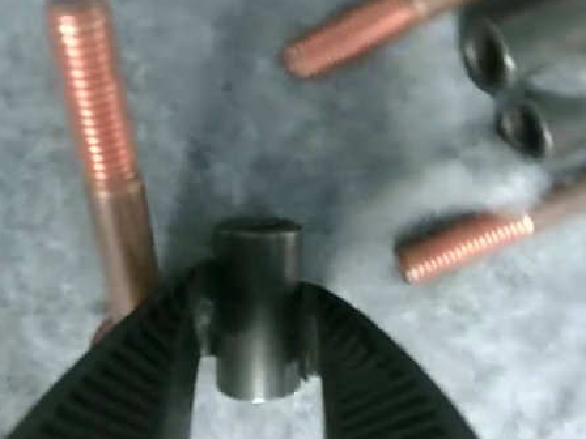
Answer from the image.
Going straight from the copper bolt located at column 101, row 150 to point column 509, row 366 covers 11 centimetres.
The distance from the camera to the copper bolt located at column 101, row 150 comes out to 11 centimetres.
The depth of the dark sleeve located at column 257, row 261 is 11 centimetres.
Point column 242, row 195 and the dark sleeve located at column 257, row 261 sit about 2 centimetres from each other.
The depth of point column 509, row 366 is 15 centimetres.
